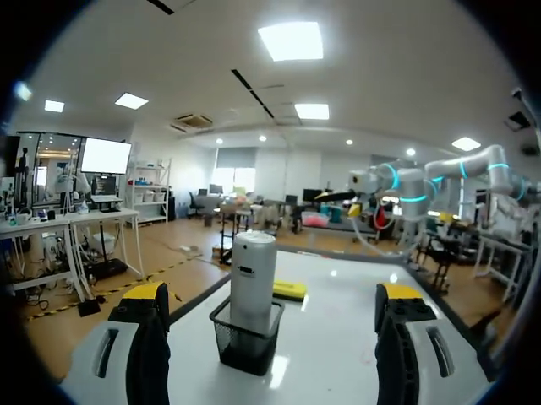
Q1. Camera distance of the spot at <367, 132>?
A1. Depth: 335.6 cm.

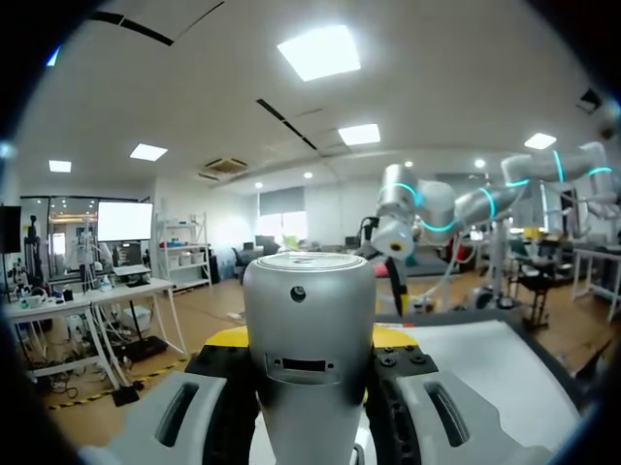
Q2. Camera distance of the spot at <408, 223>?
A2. Depth: 41.6 cm.

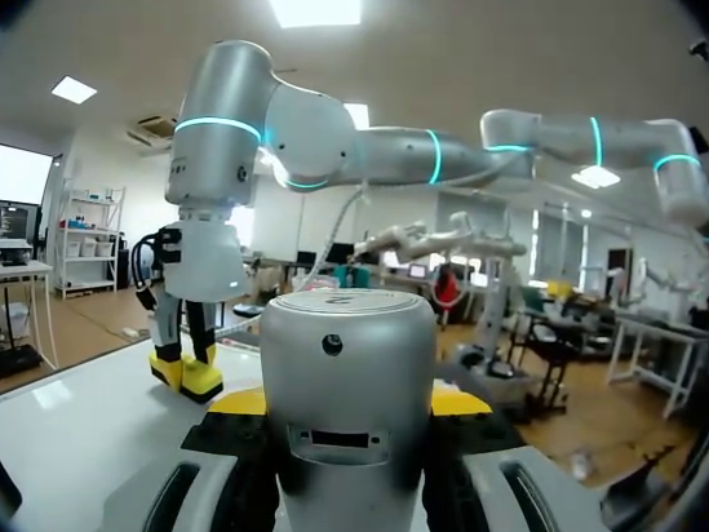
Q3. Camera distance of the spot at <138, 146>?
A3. Depth: 342.3 cm.

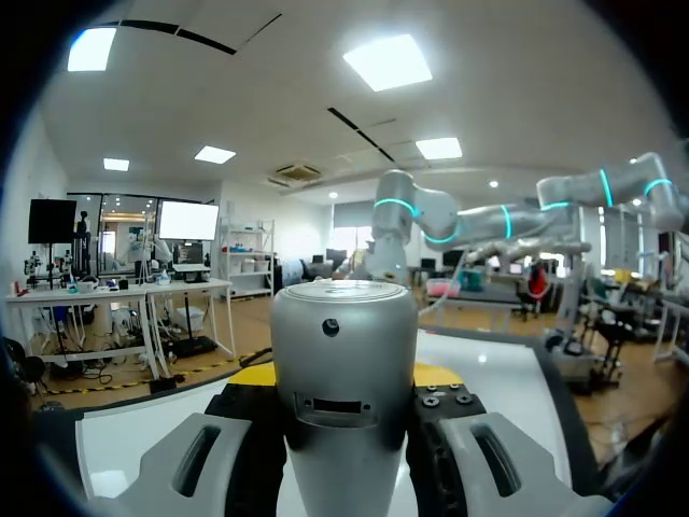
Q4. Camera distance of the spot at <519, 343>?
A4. Depth: 54.1 cm.

